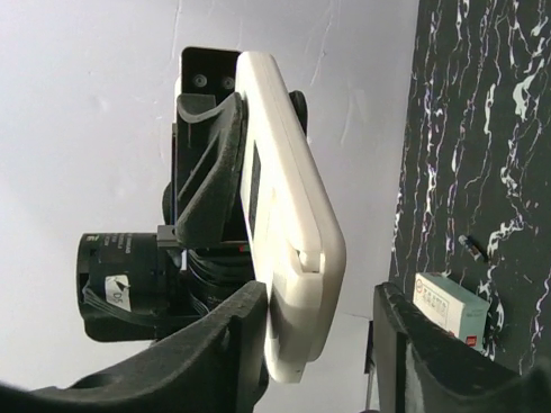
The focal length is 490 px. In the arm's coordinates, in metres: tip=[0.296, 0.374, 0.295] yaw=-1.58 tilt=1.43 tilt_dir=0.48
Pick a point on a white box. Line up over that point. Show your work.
White box: pixel (449, 305)
Where the gripper would land: right of the image
Gap right in the image ≈ -0.335 m
Gap up in the image ≈ 0.013 m
Image right, in the arm's axes = (cos(yaw), sin(yaw)) = (cos(-1.58), sin(-1.58)) = (-0.009, -1.000)
Image up, in the arm's axes = (-sin(yaw), cos(yaw)) = (1.000, -0.009)
Move = gap right * image right + gap up * image up = -0.335 * (-0.009, -1.000) + 0.013 * (1.000, -0.009) = (0.016, 0.335) m
Goal = tip + move = (0.296, 0.374) + (0.016, 0.335) = (0.312, 0.709) m
Length of the move = sqrt(0.016^2 + 0.335^2) = 0.335 m
Lined up before moving (within 0.02 m)? 0.335 >= 0.02, so no
